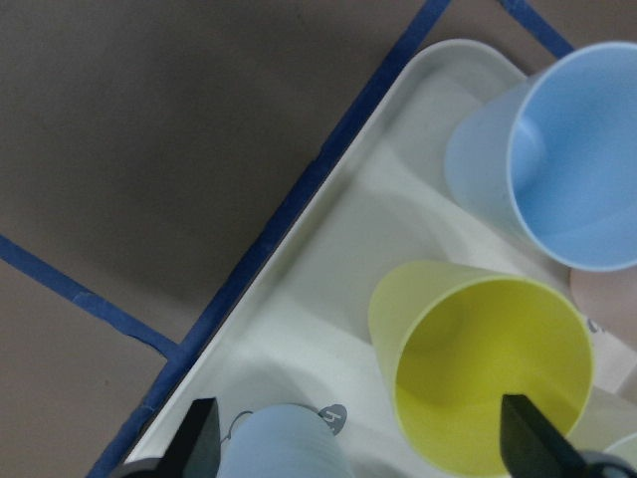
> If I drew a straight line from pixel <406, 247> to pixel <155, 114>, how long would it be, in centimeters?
13.7 cm
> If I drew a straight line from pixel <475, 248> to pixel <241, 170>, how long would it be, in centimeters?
12.5 cm
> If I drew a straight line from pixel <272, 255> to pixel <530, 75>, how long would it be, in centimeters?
16.0 cm
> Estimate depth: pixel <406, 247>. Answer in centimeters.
23.5 cm
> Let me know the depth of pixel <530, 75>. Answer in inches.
9.3 in
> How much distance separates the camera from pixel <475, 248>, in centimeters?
23.8 cm
